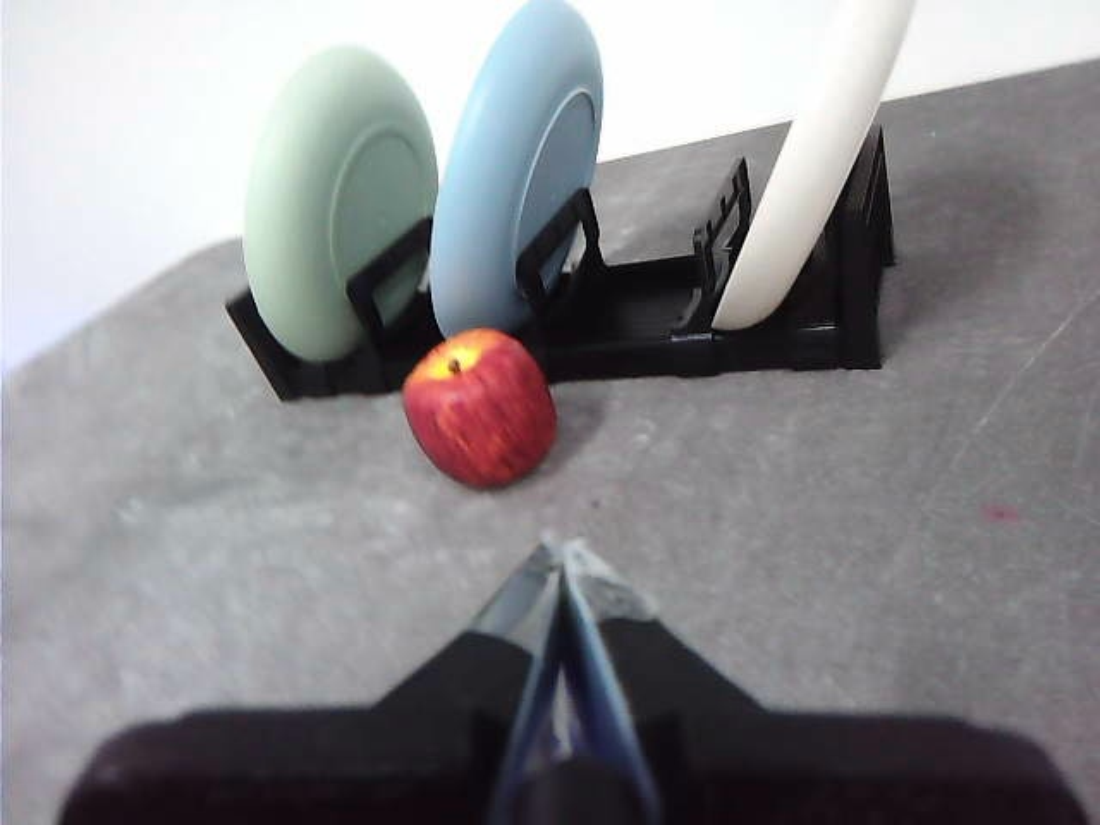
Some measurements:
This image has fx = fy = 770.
grip width for the apple seen at (478, 404)	2.6 inches.
d(the apple seen at (478, 404), the blue plate seen at (525, 145))	4.9 inches.
the apple seen at (478, 404) distance from lens	13.8 inches.
